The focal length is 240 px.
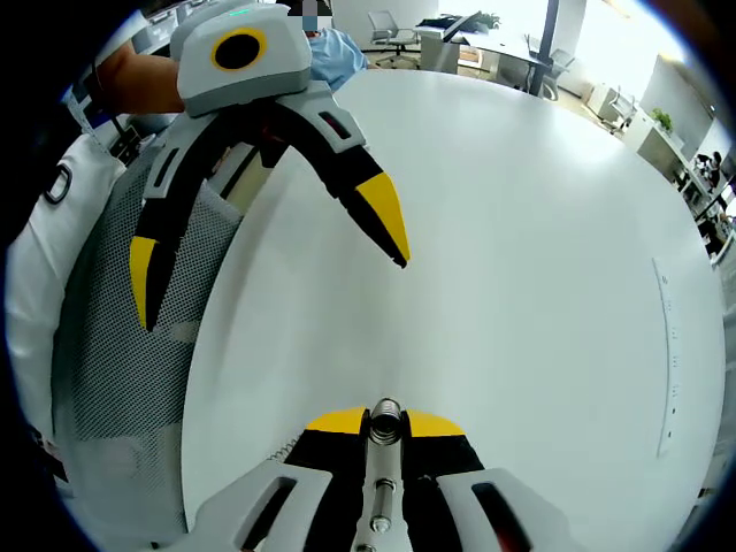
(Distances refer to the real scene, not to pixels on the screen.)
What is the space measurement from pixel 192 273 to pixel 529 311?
331mm

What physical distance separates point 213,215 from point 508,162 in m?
0.358

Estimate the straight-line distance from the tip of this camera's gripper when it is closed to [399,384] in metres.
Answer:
0.044

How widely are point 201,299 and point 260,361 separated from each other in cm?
11.5

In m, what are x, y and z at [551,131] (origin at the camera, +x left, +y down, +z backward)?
(-0.315, -0.297, -0.284)

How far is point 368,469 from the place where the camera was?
0.145 m

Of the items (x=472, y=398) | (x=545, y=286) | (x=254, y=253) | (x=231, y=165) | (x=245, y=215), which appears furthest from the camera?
(x=231, y=165)

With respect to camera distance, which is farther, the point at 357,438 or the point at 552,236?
the point at 552,236

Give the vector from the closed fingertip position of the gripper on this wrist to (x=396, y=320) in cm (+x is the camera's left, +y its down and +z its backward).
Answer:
(-1.0, -4.2, -6.0)

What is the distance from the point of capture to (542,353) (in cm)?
16.6

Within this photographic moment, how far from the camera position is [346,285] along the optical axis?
0.198m

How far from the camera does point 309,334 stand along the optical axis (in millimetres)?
186

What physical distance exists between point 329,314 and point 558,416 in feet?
0.702

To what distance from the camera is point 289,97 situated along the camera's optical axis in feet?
0.322

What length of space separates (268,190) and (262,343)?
18.0cm

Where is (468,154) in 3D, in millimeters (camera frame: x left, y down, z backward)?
(-112, -173, -252)

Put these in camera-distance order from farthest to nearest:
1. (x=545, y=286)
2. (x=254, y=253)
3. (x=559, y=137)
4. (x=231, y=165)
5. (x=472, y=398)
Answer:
(x=231, y=165) → (x=559, y=137) → (x=254, y=253) → (x=545, y=286) → (x=472, y=398)

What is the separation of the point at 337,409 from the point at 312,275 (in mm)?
112

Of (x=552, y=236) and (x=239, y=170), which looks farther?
(x=239, y=170)

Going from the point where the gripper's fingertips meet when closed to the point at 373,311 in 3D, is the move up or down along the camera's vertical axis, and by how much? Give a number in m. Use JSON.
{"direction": "up", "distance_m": 0.049}

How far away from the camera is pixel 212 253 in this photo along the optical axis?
0.725 ft

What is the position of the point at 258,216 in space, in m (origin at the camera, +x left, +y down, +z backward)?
(0.132, -0.085, -0.236)

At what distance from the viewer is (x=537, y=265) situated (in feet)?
0.637

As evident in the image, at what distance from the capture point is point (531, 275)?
191 millimetres

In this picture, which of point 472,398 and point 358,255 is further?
point 358,255

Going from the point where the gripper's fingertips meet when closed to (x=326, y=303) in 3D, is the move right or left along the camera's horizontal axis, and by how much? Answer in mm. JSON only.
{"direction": "left", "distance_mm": 46}

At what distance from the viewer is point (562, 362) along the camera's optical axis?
161mm
